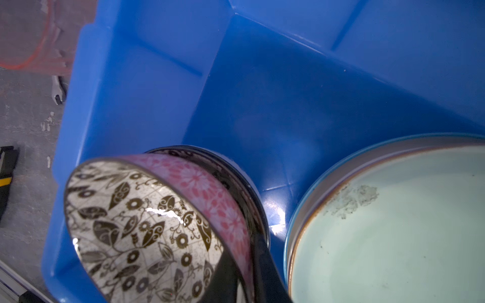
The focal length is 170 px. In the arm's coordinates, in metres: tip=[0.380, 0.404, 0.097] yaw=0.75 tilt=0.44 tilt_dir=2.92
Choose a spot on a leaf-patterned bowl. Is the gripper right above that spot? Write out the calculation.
Leaf-patterned bowl: pixel (136, 230)
Going straight down, the gripper lands at: (263, 191)
Gap right in the image ~ -0.083 m
Gap up in the image ~ -0.010 m
Image right, in the arm's axes = (cos(yaw), sin(yaw)) = (cos(0.75), sin(0.75)) = (0.732, 0.682)
Image up, in the arm's axes = (-sin(yaw), cos(yaw)) = (-0.682, 0.732)
Move = gap right * image right + gap up * image up = -0.083 * (0.732, 0.682) + (-0.010) * (-0.682, 0.732) = (-0.054, -0.064) m
Target = tip + move = (0.380, 0.404) + (-0.054, -0.064) = (0.326, 0.340) m
Distance to move = sqrt((-0.054)**2 + (-0.064)**2) = 0.084 m
Lined up (within 0.02 m)? 0.084 >= 0.02, so no
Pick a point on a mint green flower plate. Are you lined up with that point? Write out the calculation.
Mint green flower plate: pixel (393, 223)
Going straight down, the gripper lands at: (263, 191)
Gap right in the image ~ 0.095 m
Gap up in the image ~ -0.004 m
Image right, in the arm's axes = (cos(yaw), sin(yaw)) = (cos(0.75), sin(0.75)) = (0.732, 0.682)
Image up, in the arm's axes = (-sin(yaw), cos(yaw)) = (-0.682, 0.732)
Move = gap right * image right + gap up * image up = 0.095 * (0.732, 0.682) + (-0.004) * (-0.682, 0.732) = (0.072, 0.062) m
Target = tip + move = (0.380, 0.404) + (0.072, 0.062) = (0.452, 0.466) m
Distance to move = sqrt(0.072**2 + 0.062**2) = 0.095 m
Lined up (within 0.02 m)? 0.095 >= 0.02, so no
